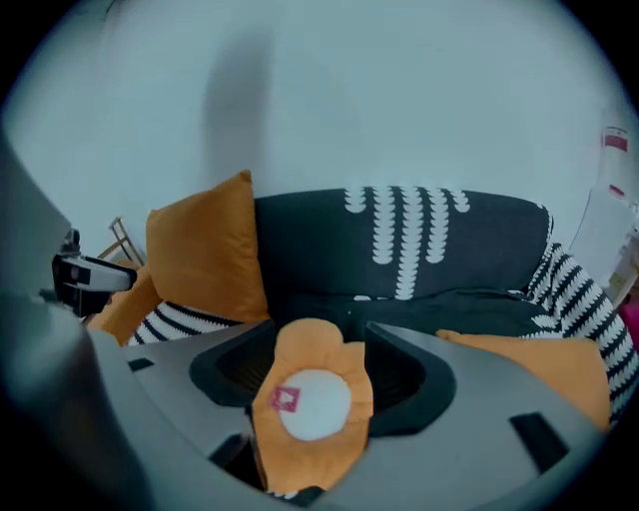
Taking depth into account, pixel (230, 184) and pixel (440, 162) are 0.50 metres apart.
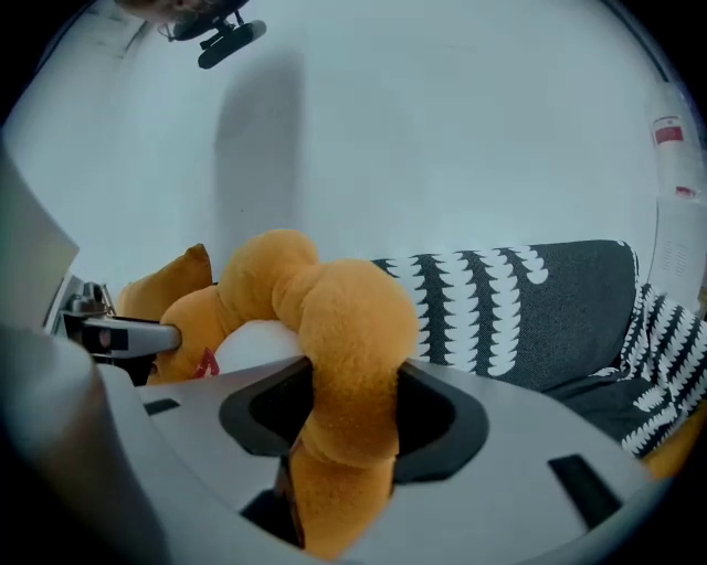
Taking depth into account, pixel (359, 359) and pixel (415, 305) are 0.14 metres apart.
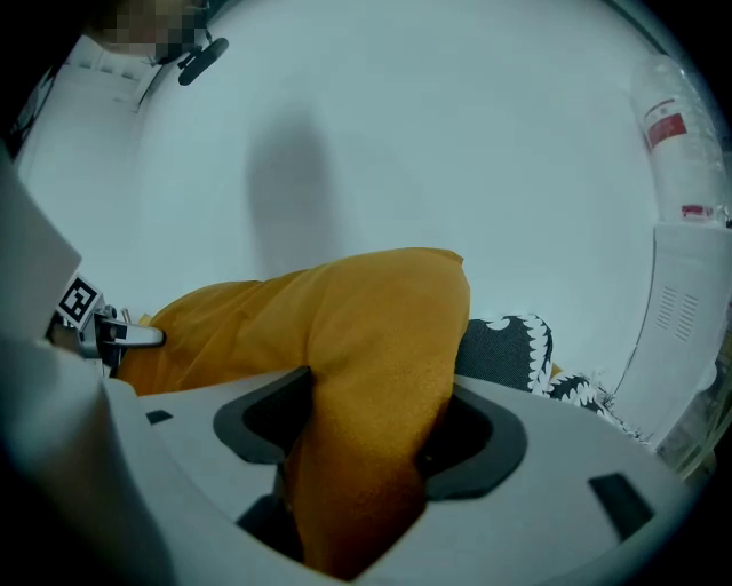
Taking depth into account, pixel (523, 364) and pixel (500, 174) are 0.32 metres apart.
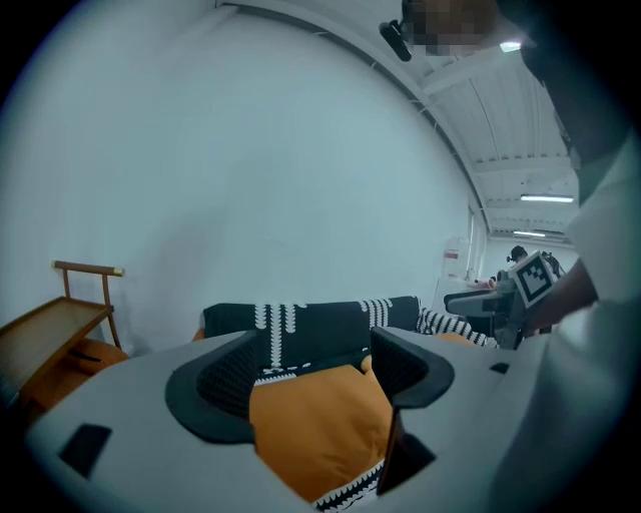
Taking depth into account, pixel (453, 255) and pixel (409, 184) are 1.03 metres apart.
